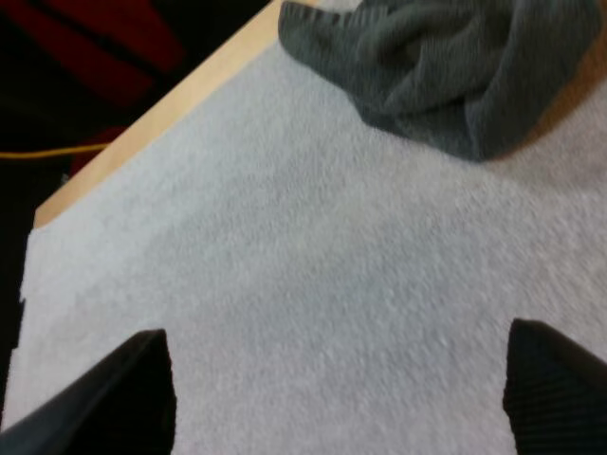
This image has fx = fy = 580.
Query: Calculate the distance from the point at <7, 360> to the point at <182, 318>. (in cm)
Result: Just about 43.2 cm.
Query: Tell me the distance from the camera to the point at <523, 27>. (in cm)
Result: Roughly 32.0 cm from the viewpoint.
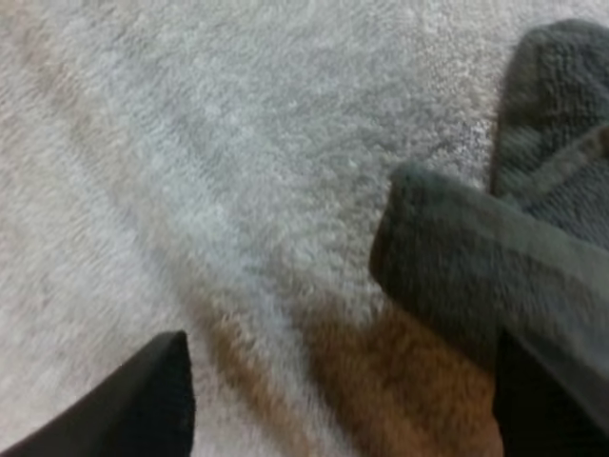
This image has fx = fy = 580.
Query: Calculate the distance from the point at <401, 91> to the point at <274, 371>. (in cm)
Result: Just about 10.6 cm.
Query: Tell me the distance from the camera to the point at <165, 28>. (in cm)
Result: Roughly 20.1 cm from the viewpoint.
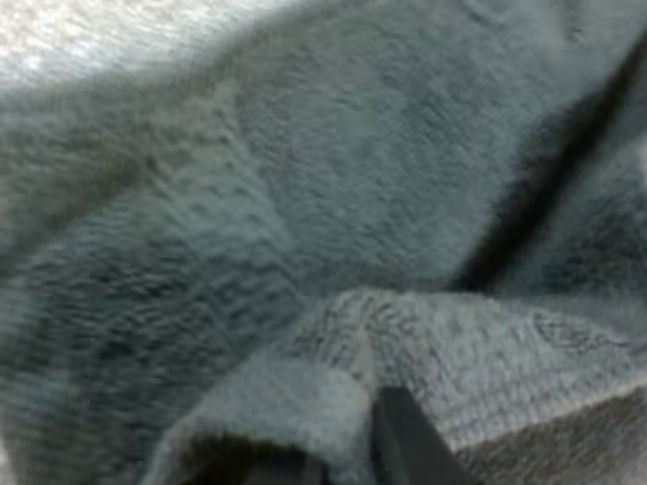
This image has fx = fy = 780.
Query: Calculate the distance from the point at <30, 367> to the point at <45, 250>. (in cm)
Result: Just about 1.5 cm.
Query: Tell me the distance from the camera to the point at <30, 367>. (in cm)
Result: Roughly 9.9 cm from the viewpoint.
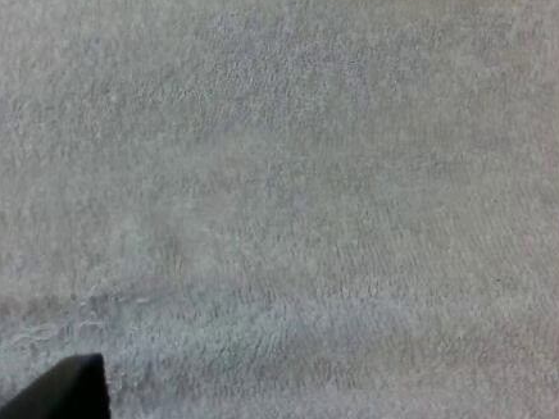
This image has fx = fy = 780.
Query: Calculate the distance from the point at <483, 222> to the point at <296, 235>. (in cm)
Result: Just about 7.5 cm.
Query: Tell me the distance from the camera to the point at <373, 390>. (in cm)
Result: Roughly 27.9 cm from the viewpoint.
